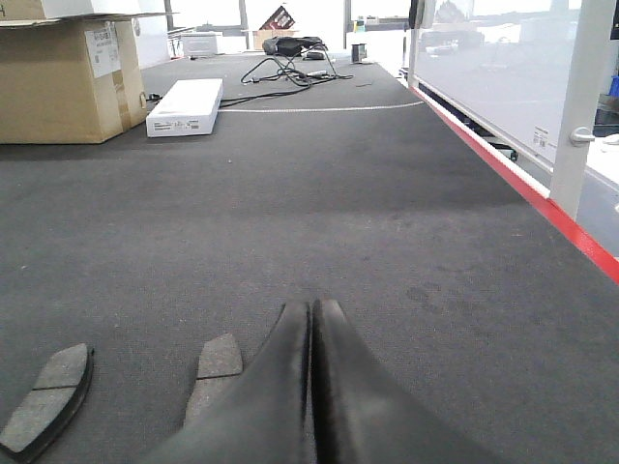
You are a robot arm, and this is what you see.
> i need the depth for the spot at (517, 57)
In inches, please. No need to be exact.
32 in.
> i need the depth for the spot at (496, 360)
In inches, please. No need to be exact.
15 in.
> i need the depth for the spot at (211, 152)
In inches, please. No need to be exact.
37 in.
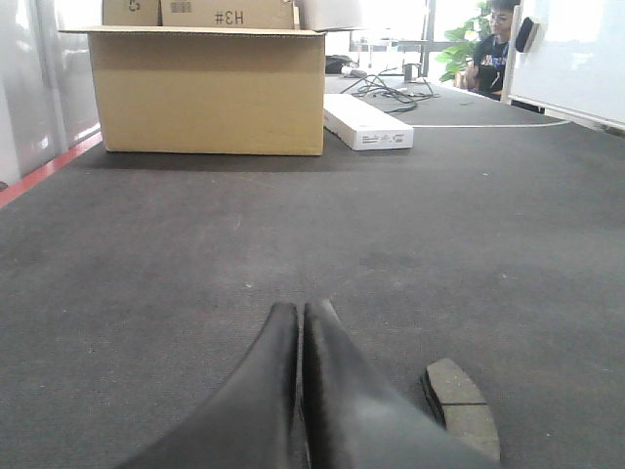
> i need the depth for the spot at (574, 158)
In inches, please. No need to be exact.
40 in.
> i need the depth for the spot at (415, 262)
In inches, please. No need to be exact.
22 in.
> i need the depth for the spot at (463, 337)
In inches, please. No need to be exact.
17 in.
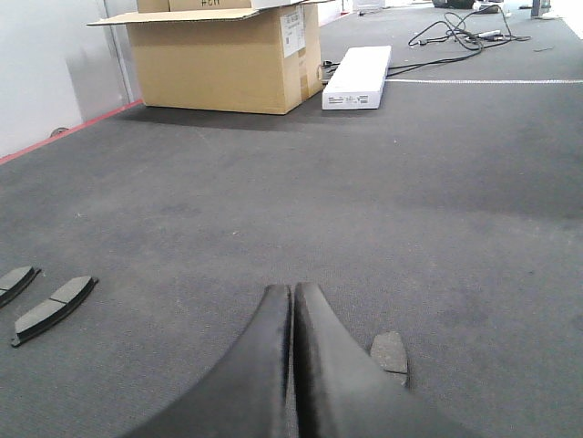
> i need the depth for the spot at (33, 21)
In inches, please. No need to be exact.
43 in.
> i need the depth for the spot at (466, 383)
In inches, please. No need to be exact.
15 in.
> i need the depth for the spot at (545, 307)
In inches, please. No need to be exact.
18 in.
